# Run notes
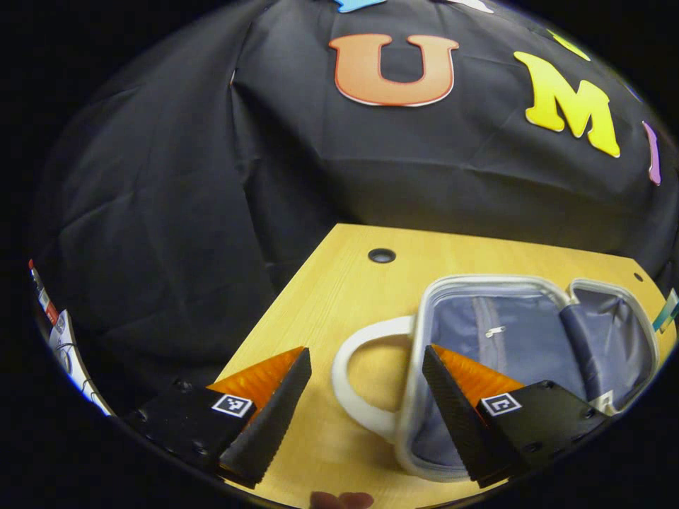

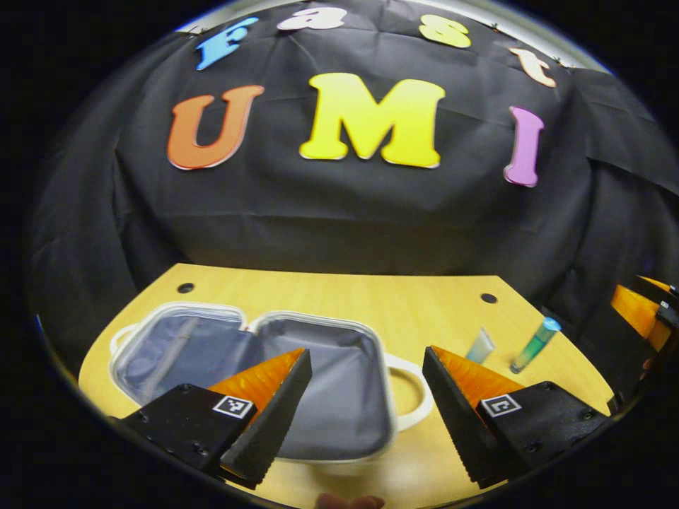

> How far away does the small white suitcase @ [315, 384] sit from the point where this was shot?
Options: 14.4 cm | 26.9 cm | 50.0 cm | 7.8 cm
26.9 cm
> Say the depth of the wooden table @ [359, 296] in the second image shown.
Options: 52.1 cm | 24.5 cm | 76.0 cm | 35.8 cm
52.1 cm
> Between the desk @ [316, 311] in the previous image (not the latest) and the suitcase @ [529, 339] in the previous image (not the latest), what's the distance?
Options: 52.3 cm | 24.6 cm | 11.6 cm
24.6 cm
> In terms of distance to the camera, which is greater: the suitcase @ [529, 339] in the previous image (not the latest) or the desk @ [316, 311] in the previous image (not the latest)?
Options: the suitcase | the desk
the desk
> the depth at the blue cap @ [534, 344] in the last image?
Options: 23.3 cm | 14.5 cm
23.3 cm
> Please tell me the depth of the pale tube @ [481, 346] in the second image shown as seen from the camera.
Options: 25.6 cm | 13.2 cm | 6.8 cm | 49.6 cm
25.6 cm
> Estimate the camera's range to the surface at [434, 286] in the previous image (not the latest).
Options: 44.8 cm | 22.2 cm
22.2 cm
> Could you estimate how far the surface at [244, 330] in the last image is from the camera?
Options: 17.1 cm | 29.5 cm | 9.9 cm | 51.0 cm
29.5 cm
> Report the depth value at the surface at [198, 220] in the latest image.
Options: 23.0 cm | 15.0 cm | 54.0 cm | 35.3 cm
54.0 cm
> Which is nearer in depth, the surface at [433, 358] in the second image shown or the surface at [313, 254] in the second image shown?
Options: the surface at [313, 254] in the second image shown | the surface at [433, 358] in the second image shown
the surface at [433, 358] in the second image shown
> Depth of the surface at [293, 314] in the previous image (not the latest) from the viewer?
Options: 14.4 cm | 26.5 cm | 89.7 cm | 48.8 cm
26.5 cm
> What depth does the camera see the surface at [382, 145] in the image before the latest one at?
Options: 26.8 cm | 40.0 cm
40.0 cm
